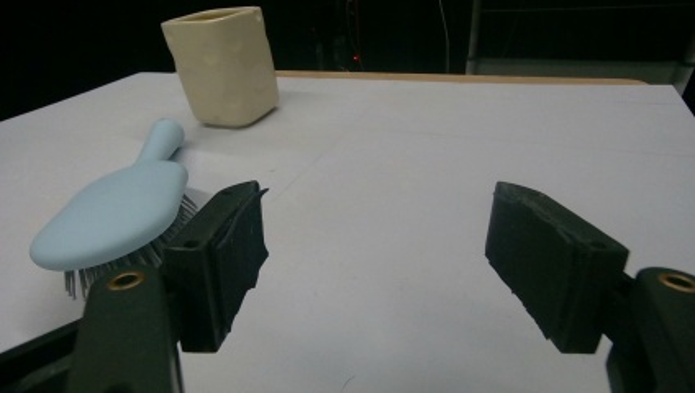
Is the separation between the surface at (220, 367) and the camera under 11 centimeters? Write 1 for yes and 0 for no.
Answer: 0
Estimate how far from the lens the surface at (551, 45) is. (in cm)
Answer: 140.4 centimeters
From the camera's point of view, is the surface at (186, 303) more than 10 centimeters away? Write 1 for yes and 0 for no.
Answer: 0
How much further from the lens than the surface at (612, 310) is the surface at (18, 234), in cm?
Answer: 18.8 centimeters
